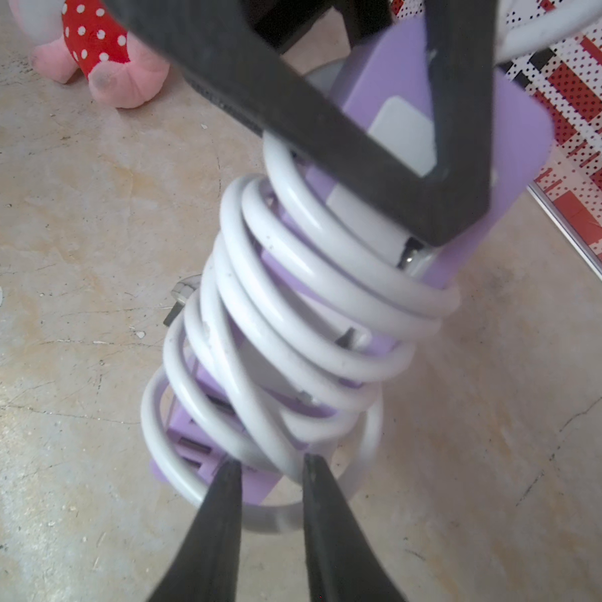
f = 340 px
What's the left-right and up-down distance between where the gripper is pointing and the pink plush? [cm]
14.0 cm to the left, 12.3 cm up

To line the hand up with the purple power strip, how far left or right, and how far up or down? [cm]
2.3 cm to the right, 9.6 cm up

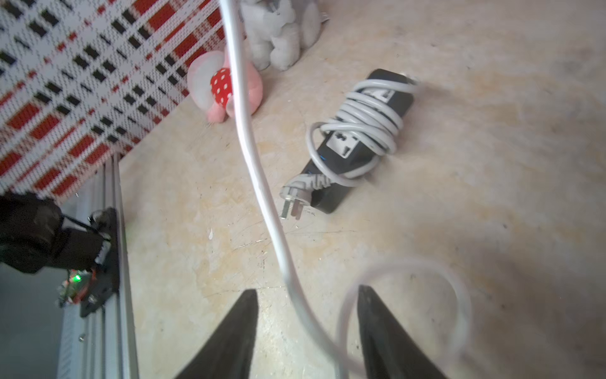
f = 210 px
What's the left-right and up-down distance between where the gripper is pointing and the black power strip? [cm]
4.0 cm to the right, 1.2 cm up

